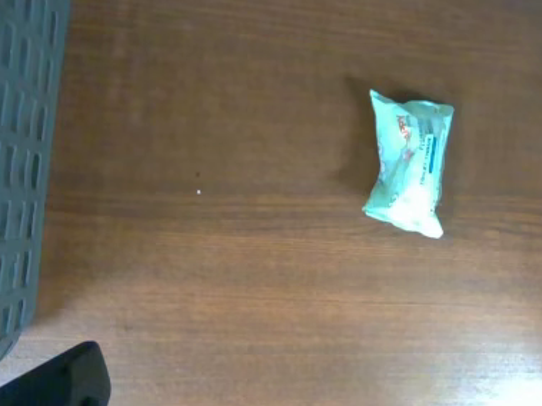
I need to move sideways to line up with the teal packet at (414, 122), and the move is six centimetres right.
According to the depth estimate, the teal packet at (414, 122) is forty centimetres from the camera.
